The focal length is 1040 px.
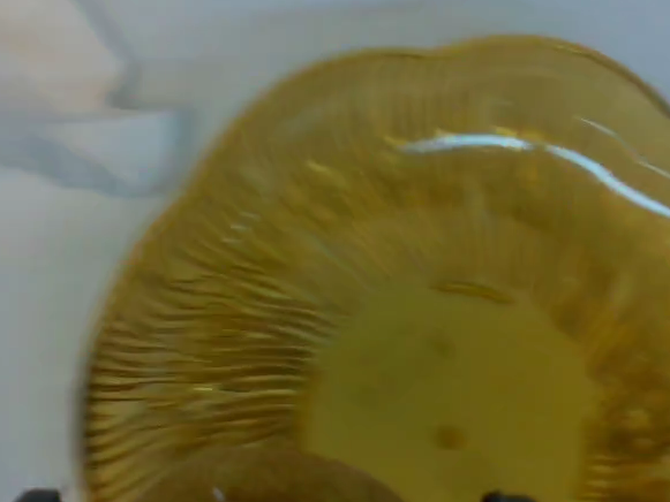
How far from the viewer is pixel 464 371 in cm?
33.1

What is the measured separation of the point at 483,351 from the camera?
335mm

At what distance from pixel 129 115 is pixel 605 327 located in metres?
0.169

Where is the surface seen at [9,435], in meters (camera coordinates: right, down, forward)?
(-0.092, 0.052, 0.286)

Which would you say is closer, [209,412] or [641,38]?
[209,412]

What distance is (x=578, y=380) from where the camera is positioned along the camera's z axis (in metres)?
0.347

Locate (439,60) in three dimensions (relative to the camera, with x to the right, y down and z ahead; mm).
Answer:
(32, -59, 332)

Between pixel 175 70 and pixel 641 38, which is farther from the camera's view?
pixel 641 38

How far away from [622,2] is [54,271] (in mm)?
261

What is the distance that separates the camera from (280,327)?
306 mm

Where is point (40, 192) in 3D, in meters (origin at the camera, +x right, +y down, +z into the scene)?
(-0.089, -0.018, 0.310)

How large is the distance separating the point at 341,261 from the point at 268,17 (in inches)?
3.75

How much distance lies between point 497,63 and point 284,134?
7.1 cm

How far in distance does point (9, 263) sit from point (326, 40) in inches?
5.35

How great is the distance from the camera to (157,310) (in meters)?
0.296

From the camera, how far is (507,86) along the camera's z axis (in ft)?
1.077

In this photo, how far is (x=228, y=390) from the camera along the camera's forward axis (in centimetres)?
29.7

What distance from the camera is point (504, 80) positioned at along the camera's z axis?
328mm

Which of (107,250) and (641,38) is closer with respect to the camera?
(107,250)

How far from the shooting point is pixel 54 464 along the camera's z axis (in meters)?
0.285

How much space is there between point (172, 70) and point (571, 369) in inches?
6.36
